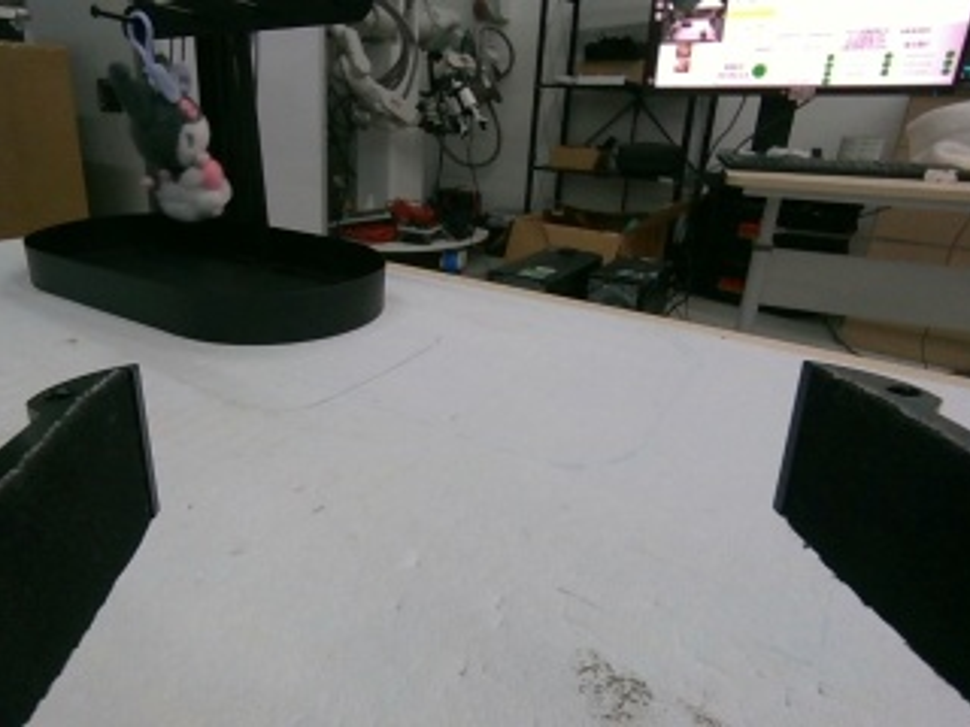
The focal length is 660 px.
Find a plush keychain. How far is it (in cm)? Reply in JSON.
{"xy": [186, 180], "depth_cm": 51.2}
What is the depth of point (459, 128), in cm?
312.0
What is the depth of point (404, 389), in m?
0.321
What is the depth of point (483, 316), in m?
0.424
